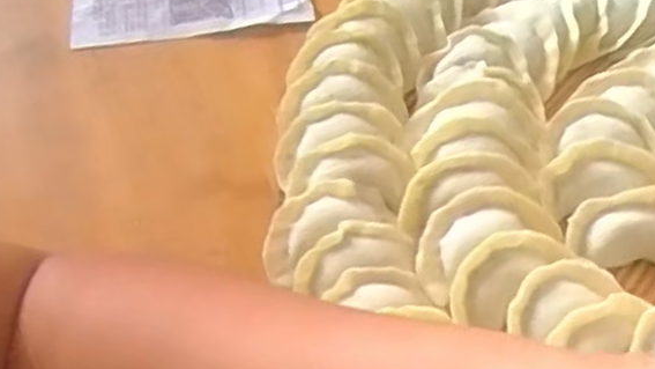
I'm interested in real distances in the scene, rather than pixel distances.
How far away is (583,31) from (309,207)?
0.589ft

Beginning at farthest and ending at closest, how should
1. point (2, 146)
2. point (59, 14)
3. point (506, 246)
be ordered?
point (59, 14), point (2, 146), point (506, 246)

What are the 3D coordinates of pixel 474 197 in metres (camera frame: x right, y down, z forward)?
(0.066, 0.006, 0.369)

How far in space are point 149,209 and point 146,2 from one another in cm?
14.3

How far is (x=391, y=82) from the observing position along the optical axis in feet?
1.337

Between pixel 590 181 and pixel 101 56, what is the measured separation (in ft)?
0.906

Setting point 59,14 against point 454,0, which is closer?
point 454,0

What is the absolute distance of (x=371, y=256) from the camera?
0.358 meters

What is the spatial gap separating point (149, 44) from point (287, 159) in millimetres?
127

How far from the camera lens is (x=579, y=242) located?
360mm

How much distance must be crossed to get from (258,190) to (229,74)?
7.4cm

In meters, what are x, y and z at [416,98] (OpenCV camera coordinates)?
(0.046, -0.044, 0.428)

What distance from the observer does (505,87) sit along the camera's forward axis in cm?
39.6

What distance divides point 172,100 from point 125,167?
0.151 ft

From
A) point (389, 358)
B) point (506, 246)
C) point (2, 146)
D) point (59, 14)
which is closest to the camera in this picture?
point (389, 358)

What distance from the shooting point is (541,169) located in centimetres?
38.1

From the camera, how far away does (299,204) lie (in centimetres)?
37.5

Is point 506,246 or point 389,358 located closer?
point 389,358

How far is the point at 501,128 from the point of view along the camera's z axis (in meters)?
0.384

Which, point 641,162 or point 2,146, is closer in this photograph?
point 641,162

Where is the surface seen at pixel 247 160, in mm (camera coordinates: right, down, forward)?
(-40, -12, 416)

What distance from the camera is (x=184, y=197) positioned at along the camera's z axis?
0.413m

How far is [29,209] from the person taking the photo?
42.0 centimetres
